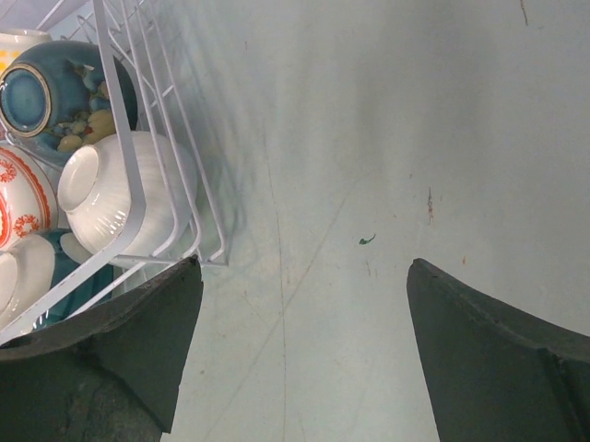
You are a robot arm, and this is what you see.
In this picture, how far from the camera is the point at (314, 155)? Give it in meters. It's roughly 0.306 m from the lens.
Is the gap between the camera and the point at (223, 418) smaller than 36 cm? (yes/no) Yes
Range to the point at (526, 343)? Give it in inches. Looks like 2.8 in.
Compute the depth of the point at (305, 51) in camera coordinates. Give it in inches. 13.5 in from the camera.
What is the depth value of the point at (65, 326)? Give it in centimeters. Approximately 8.7 cm.
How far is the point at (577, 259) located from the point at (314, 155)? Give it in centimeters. ~18.3 cm
